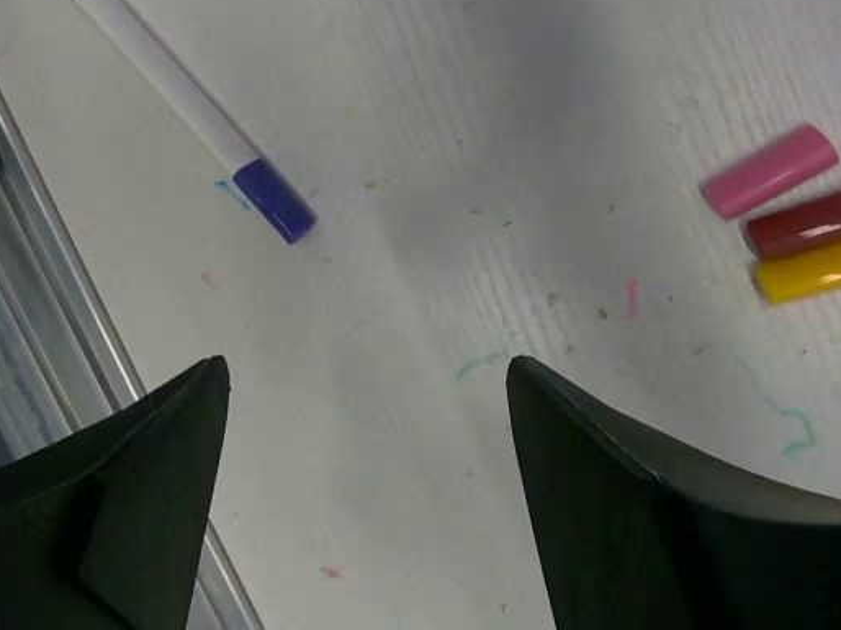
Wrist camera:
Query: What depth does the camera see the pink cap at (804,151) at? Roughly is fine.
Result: around 0.16 metres
